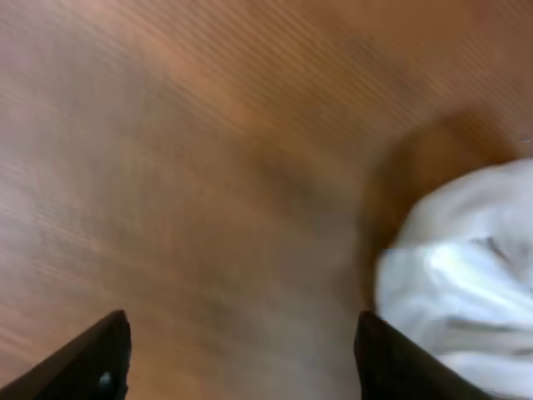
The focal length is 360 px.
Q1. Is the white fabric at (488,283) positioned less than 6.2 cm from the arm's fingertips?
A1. nope

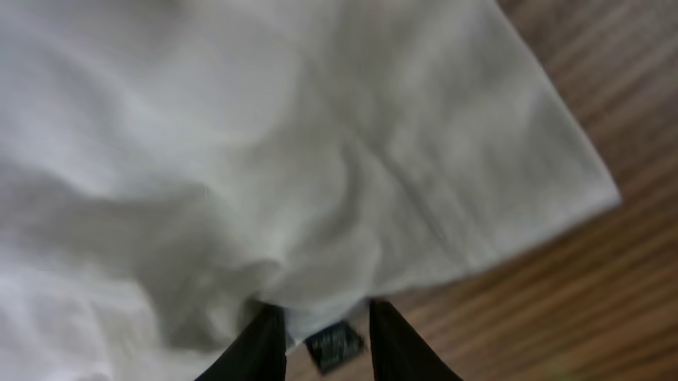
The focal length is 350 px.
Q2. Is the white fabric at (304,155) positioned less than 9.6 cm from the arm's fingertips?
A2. yep

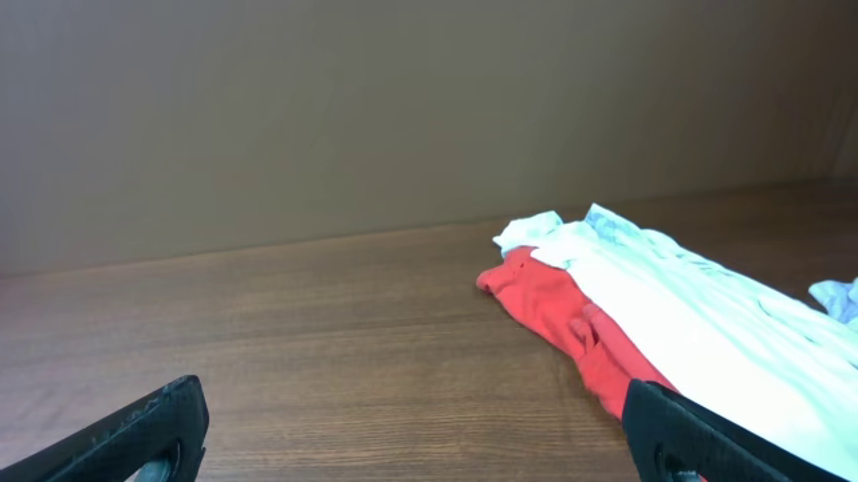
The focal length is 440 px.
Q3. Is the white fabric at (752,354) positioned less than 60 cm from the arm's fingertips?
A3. yep

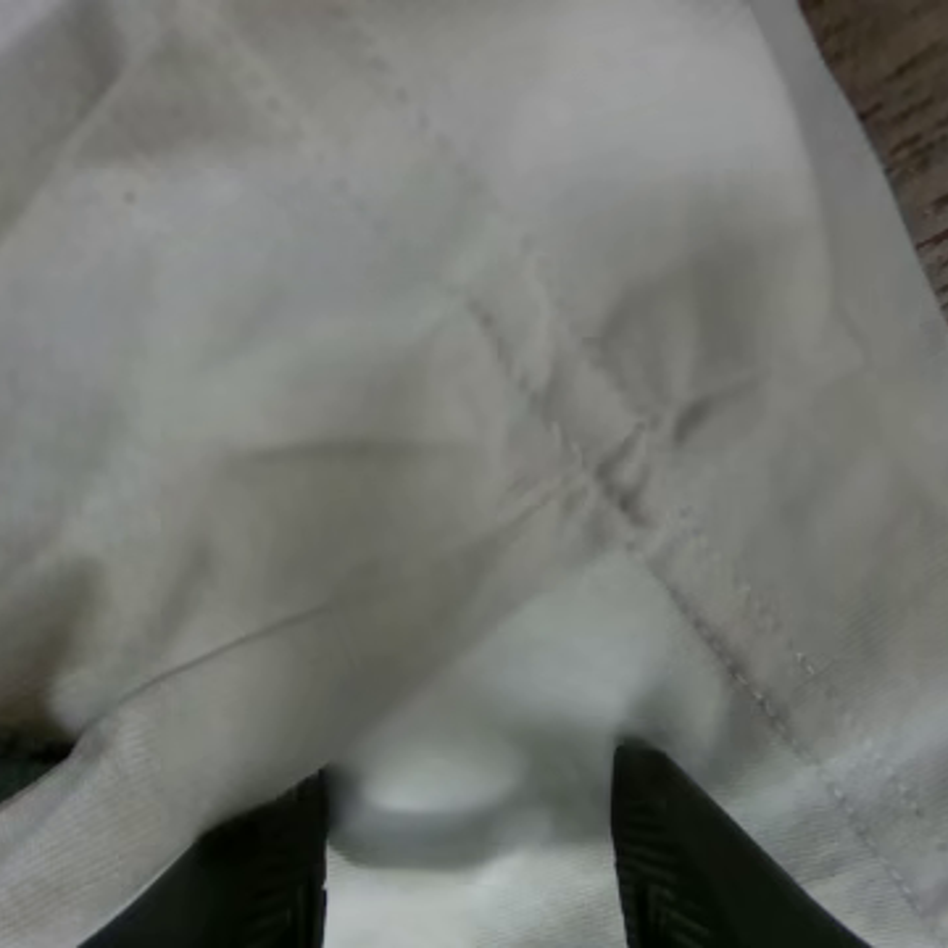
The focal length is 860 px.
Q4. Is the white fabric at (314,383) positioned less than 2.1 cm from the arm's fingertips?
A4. nope

